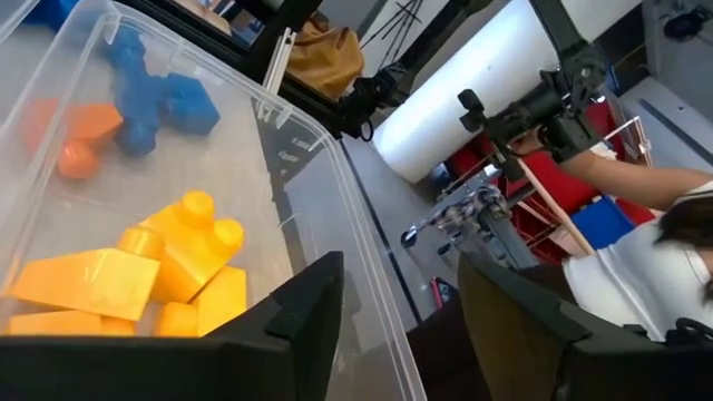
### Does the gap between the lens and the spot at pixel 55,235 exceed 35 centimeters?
No.

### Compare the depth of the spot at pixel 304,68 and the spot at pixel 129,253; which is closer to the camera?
The spot at pixel 129,253 is closer.

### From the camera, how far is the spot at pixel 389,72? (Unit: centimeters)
74.7 centimeters.

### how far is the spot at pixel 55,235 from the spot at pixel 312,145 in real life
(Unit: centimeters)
Best guess: 19.7 centimeters.

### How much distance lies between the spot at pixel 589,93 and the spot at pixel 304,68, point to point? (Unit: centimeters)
About 111.3 centimeters apart.

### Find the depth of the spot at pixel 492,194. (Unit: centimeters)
I'd estimate 205.1 centimeters.

